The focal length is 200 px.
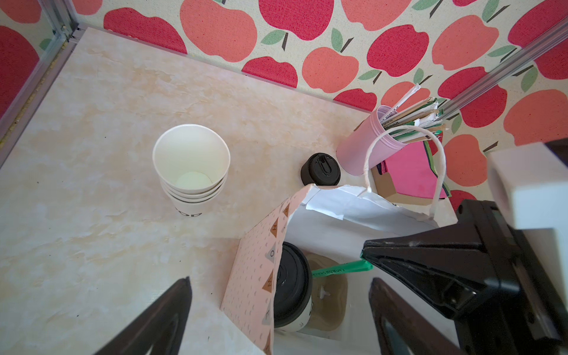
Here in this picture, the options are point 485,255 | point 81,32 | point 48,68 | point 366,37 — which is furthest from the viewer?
point 366,37

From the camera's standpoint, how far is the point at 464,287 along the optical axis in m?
0.12

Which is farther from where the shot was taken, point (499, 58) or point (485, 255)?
point (499, 58)

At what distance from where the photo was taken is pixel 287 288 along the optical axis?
0.20m

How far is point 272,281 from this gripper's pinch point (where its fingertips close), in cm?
6.0

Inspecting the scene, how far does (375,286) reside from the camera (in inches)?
3.54

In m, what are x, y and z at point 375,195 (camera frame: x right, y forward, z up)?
(0.085, 0.178, -0.019)

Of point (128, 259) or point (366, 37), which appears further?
point (366, 37)

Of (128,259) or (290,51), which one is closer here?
(128,259)

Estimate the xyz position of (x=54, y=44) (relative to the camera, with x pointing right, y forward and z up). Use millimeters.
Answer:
(-474, 417, 255)

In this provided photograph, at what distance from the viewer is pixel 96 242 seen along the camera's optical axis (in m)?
0.30

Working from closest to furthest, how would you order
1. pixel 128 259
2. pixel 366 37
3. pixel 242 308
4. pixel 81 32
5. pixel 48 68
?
pixel 242 308 → pixel 128 259 → pixel 48 68 → pixel 81 32 → pixel 366 37

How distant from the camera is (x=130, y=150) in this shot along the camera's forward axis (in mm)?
371

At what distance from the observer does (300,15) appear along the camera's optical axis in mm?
491

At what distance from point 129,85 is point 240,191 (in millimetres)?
319

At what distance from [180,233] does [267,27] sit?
19.57 inches

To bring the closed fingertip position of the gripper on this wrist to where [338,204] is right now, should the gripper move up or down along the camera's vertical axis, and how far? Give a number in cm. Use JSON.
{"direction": "up", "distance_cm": 2.4}

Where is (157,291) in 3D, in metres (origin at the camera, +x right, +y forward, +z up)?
(-0.186, 0.301, -0.168)

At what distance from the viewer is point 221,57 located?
55.9cm

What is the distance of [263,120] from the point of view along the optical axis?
526 millimetres

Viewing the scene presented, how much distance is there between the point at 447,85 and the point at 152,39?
95.6 centimetres

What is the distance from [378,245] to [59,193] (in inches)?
17.49

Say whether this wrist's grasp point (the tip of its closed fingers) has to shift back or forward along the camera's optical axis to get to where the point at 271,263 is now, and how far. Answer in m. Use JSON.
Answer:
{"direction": "forward", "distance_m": 0.069}

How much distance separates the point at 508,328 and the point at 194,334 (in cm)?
34.7

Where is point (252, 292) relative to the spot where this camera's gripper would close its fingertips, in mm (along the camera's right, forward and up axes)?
(-25, 86, -51)

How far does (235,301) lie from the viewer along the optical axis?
0.746 feet

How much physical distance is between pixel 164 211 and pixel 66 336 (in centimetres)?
17.6
